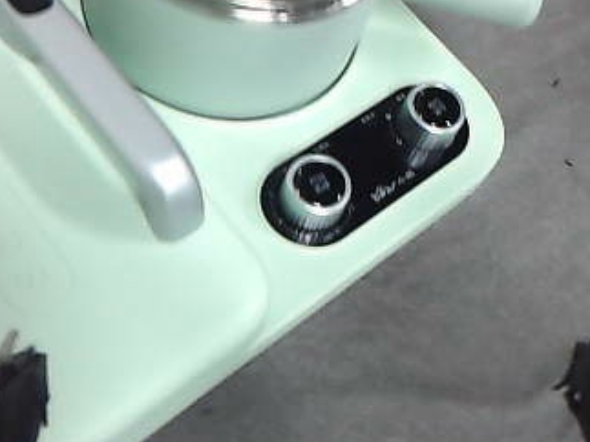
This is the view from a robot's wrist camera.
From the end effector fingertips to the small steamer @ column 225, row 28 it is 25.4 centimetres.
